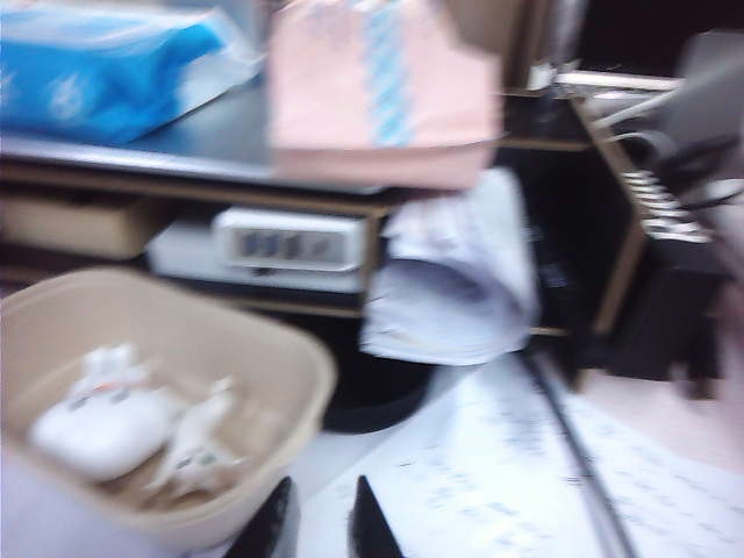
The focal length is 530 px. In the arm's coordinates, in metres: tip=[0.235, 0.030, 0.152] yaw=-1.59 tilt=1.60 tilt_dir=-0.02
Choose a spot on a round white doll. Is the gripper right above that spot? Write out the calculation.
Round white doll: pixel (99, 429)
Going straight down, the gripper lands: below the image
Error right in the image ≈ -0.113 m
Error up in the image ≈ 0.103 m
Image right, in the arm's axes = (cos(yaw), sin(yaw)) = (cos(-1.59), sin(-1.59)) = (-0.019, -1.000)
Image up, in the arm's axes = (-sin(yaw), cos(yaw)) = (1.000, -0.019)
Move = error right × image right + error up × image up = -0.113 × (-0.019, -1.000) + 0.103 × (1.000, -0.019) = (0.105, 0.111) m
Target = tip + move = (0.235, 0.030) + (0.105, 0.111) = (0.340, 0.141) m
Distance to move = √(0.105² + 0.111²) = 0.153 m
Lined up (within 0.02 m)? 0.153 ≥ 0.02, so no
